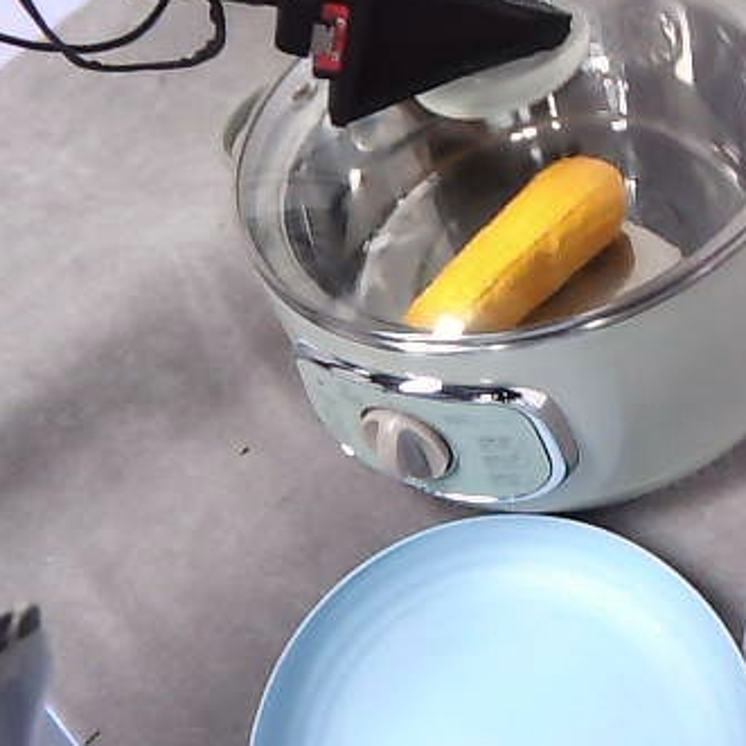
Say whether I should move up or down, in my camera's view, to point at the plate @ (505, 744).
Down
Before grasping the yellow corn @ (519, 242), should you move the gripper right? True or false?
True
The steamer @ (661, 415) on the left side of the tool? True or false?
False
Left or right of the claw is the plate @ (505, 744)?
Right
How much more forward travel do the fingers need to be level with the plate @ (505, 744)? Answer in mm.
Approx. 217 mm
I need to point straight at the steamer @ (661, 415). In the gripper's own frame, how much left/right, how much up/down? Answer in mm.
Right 97 mm, down 60 mm
